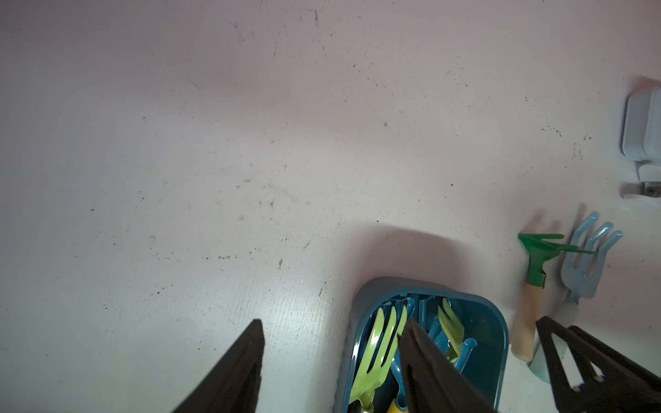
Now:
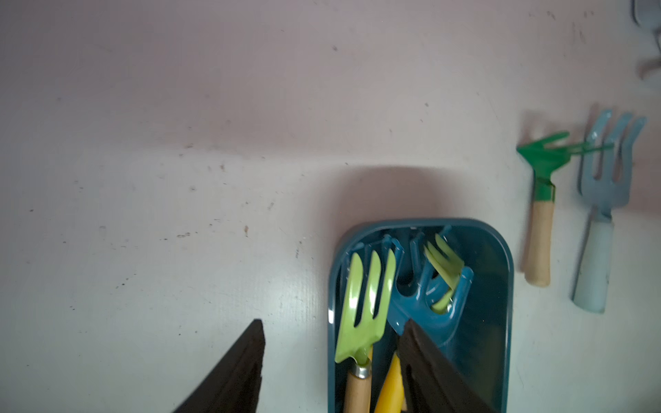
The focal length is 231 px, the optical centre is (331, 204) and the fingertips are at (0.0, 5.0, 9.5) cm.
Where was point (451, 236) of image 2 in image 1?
[455, 302]
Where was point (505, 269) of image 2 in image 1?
[501, 343]
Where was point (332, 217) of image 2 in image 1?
[357, 265]
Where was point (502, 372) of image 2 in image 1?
out of view
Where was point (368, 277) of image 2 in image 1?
[386, 328]
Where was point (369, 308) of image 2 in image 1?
[380, 356]
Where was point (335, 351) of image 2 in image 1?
[350, 392]
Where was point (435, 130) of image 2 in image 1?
[455, 207]
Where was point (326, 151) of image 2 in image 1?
[362, 207]
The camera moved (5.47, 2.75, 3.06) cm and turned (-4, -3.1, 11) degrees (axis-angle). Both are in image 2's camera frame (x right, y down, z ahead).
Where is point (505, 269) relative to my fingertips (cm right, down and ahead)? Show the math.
In image 1: (501, 343)
Lens distortion: small
Corrected for the turn = (501, 343) rotated by (4, 3.1, -11) degrees = (537, 292)
Parallax in x = 537 - 505 = 32 px
Pixels from centre = 537 - 331 = 206 px
Depth = (focal length * move right - pixels from centre * move ahead) / parallax = (231 * 5.47 - 206 * 3.06) / 32 = (1263.57 - 630.36) / 32 = 633.21 / 32 = 19.8 cm
Right of the camera ≈ 15.0 cm
Down from the camera ≈ 5.2 cm
From the fingertips = (right, down, depth) - fingertips = (15.0, 5.2, 19.8) - (0.0, 5.0, 9.5) = (15.0, 0.2, 10.3) cm
Between the fingers? no
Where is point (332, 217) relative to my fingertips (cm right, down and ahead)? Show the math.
In image 1: (357, 265)
Lens distortion: small
Corrected for the turn = (357, 265) rotated by (4, 3.1, -11) degrees = (379, 241)
Parallax in x = 379 - 332 = 47 px
Pixels from centre = 379 - 331 = 48 px
Depth = (focal length * move right - pixels from centre * move ahead) / parallax = (231 * 5.47 - 48 * 3.06) / 47 = (1263.57 - 146.88) / 47 = 1116.69 / 47 = 23.8 cm
Right of the camera = (x - centre x) * depth / focal length = (332 - 331) * 23.8 / 231 = 0.1 cm
Down from the camera = (y - centre y) * depth / focal length = (217 - 204) * 23.8 / 231 = 1.3 cm
From the fingertips = (right, down, depth) - fingertips = (0.1, 1.3, 23.8) - (0.0, 5.0, 9.5) = (0.1, -3.7, 14.3) cm
Between the fingers? no
